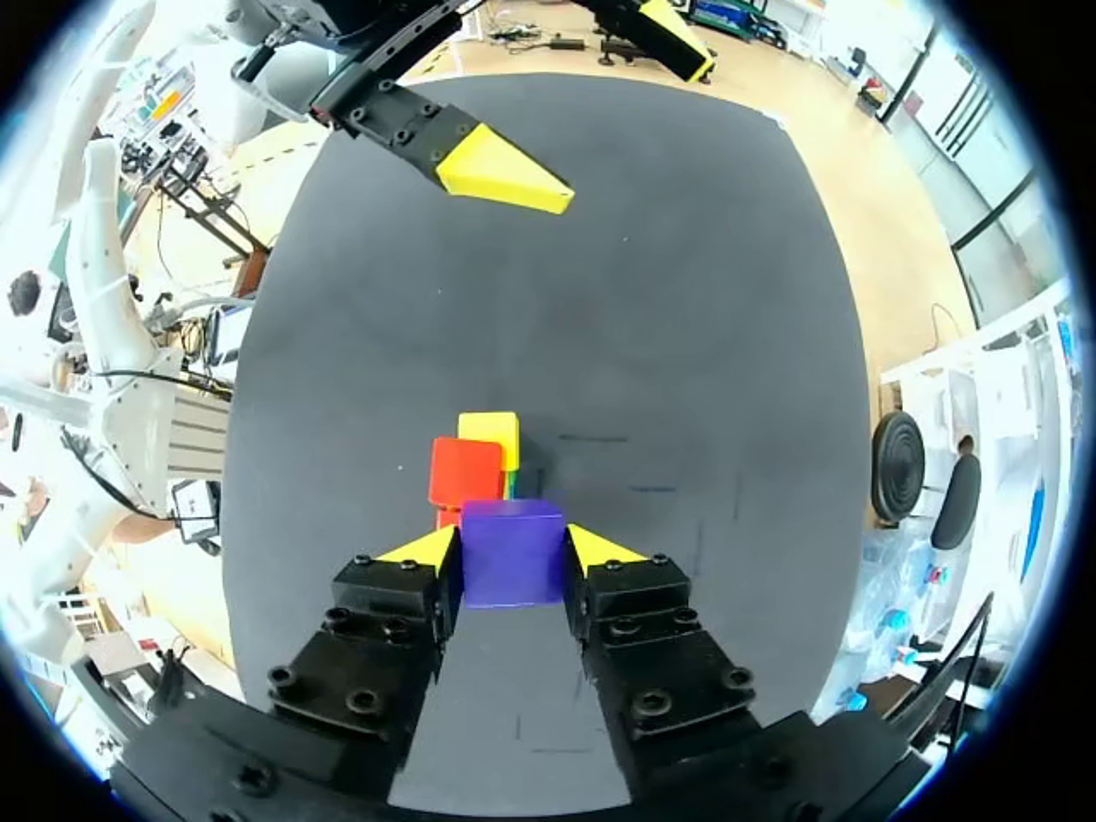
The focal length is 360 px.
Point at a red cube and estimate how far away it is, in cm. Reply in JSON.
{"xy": [466, 466], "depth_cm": 15.1}
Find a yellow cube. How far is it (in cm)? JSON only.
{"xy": [492, 427], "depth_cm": 18.5}
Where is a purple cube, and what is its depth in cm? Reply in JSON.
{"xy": [511, 538], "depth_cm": 9.3}
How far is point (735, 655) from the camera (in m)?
0.222
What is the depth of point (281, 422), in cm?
28.7
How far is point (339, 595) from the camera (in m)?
0.066
